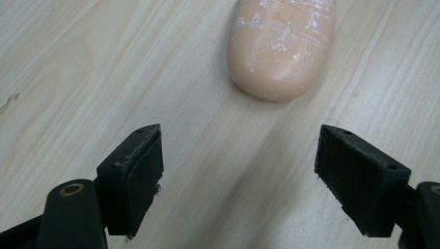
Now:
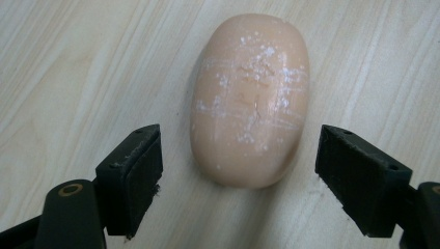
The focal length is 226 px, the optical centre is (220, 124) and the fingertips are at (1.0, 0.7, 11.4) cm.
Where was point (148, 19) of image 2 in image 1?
out of view
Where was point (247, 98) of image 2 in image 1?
[282, 16]
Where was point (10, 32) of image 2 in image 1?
out of view
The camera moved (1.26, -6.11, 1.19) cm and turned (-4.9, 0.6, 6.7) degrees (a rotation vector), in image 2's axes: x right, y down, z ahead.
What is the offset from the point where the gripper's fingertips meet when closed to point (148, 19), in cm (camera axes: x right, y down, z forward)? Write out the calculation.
Match in image 1: out of view, so can't triangulate
Depth by eye ≈ 14.3 cm
Right of the camera = (x - centre x) · depth / focal length = (148 - 220) · 14.3 / 226 = -4.6 cm
Down from the camera = (y - centre y) · depth / focal length = (19 - 124) · 14.3 / 226 = -6.6 cm
Offset = (right, down, depth) - fingertips = (-4.6, -6.6, 14.3) - (1.0, 0.7, 11.4) = (-5.6, -7.3, 2.9) cm
Between the fingers? no
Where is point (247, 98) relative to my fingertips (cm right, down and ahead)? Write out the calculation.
Match in image 1: (282, 16)
Lens distortion: small
With the camera's turn undone = (282, 16) rotated by (4.9, -0.6, -6.7) degrees = (268, -15)
Disparity in y = -15 - 98 = -113 px
Pixels from centre = -15 - 124 = -139 px
Depth = (focal length · move down - pixels from centre · move ahead) / disparity = (226 · (-6.11) - (-139) · 1.19) / (-113) = (-1380.86 - (-165.41)) / (-113) = -1215.45 / (-113) = 10.8 cm
Right of the camera = (x - centre x) · depth / focal length = (247 - 220) · 10.8 / 226 = 1.3 cm
Down from the camera = (y - centre y) · depth / focal length = (98 - 124) · 10.8 / 226 = -1.2 cm
Offset = (right, down, depth) - fingertips = (1.3, -1.2, 10.8) - (1.0, 0.7, 11.4) = (0.3, -1.9, -0.6) cm
Between the fingers? no
